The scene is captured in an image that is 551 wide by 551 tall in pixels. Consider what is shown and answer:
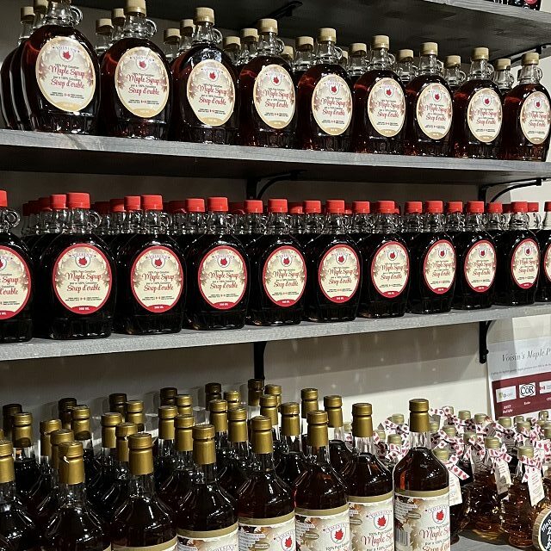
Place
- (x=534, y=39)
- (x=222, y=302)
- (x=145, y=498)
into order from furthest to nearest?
(x=534, y=39) → (x=222, y=302) → (x=145, y=498)

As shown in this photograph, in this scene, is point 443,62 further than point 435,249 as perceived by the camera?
Yes

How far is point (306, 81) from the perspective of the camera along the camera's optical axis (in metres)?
1.63

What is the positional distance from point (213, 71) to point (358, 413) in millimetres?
724

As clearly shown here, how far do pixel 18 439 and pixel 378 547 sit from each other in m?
0.71

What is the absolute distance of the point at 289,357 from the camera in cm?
201

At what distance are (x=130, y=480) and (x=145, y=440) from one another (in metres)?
0.11

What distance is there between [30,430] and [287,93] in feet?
2.73

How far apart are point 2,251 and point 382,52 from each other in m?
0.99

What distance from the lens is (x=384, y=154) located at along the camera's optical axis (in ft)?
5.52

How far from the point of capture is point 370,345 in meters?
2.17

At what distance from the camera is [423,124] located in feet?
5.86

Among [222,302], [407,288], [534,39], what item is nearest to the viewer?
[222,302]

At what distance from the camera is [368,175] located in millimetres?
1913

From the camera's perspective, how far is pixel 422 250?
69.5 inches

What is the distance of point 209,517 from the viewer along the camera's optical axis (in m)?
1.25

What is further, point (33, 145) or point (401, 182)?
point (401, 182)

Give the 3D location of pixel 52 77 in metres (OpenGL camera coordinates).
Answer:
(-0.38, 0.34, -1.30)

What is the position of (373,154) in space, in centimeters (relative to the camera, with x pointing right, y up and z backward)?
(21, 26, -164)

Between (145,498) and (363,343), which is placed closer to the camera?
(145,498)

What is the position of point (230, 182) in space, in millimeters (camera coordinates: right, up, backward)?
(-113, 232, -1888)

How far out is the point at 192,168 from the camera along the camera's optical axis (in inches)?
65.4

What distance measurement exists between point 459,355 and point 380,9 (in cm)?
110
